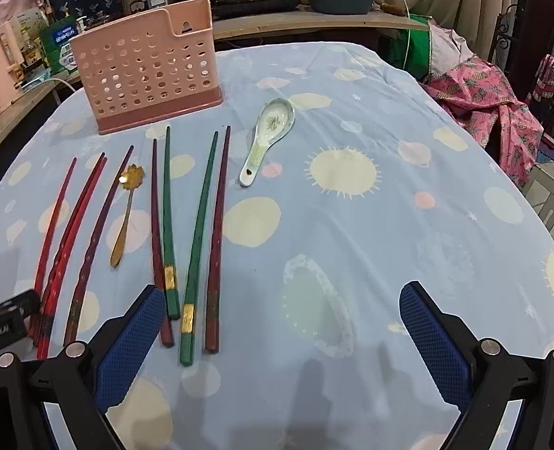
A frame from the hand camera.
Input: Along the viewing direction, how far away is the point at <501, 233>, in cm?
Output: 19.1 cm
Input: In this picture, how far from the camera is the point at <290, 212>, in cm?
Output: 22.4 cm
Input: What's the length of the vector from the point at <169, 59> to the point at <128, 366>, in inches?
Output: 13.3 in
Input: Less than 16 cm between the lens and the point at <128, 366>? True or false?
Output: true
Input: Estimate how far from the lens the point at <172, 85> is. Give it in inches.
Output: 12.5 in
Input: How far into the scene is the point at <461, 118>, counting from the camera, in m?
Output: 0.716 m
